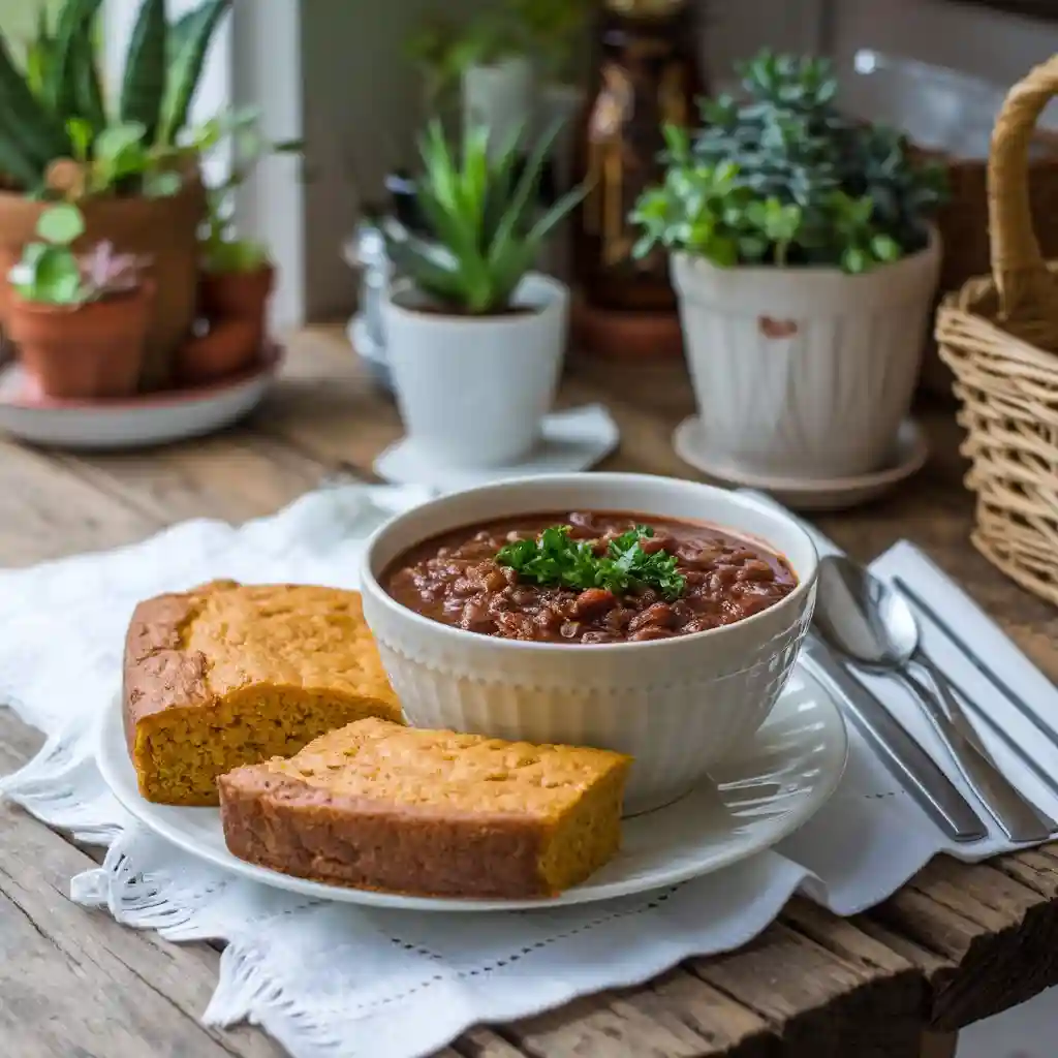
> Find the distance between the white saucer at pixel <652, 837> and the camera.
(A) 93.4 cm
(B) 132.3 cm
A
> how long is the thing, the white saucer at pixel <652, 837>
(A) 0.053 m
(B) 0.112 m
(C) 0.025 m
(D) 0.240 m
D
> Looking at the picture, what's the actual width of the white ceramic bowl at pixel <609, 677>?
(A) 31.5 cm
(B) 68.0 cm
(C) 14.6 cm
C
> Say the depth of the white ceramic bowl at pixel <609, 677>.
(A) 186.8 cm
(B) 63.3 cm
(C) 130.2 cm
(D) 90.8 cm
D
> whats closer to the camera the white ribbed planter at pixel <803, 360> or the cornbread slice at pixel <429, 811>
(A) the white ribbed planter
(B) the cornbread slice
B
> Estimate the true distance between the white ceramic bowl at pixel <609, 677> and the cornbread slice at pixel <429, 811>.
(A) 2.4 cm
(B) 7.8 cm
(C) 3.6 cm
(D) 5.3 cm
B
